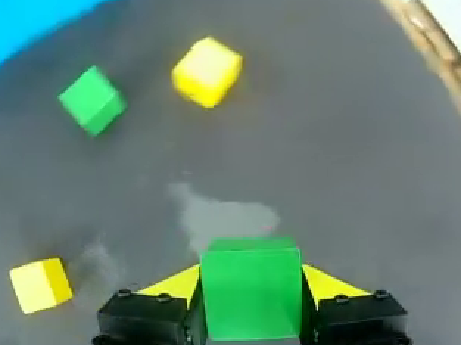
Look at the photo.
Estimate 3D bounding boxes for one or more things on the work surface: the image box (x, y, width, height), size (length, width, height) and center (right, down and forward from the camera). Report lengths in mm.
1. yellow cube: [9, 258, 63, 56]; [39, 31, 29]; [-132, 79, 179] mm
2. yellow cube: [172, 37, 71, 71]; [40, 37, 25]; [-17, -69, 213] mm

